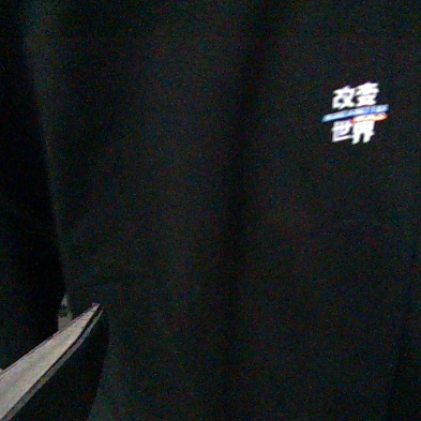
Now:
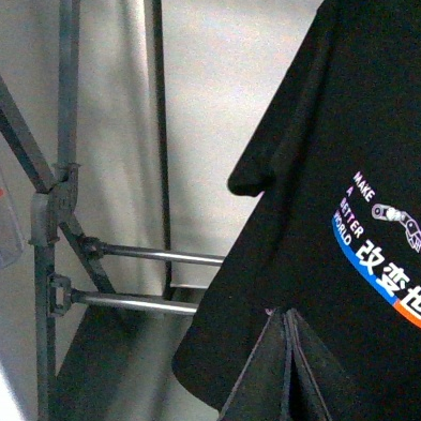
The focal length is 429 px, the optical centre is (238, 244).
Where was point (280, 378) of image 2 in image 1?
on the gripper
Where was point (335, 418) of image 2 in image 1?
on the gripper
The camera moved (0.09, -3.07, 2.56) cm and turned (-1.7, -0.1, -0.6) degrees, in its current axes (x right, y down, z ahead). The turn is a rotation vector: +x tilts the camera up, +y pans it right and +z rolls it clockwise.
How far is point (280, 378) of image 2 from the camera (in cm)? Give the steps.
In image 1: it moves with the camera, so can't triangulate
Depth ≈ 7.6 cm
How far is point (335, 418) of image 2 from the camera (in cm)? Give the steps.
In image 1: it moves with the camera, so can't triangulate
Depth ≈ 6.8 cm
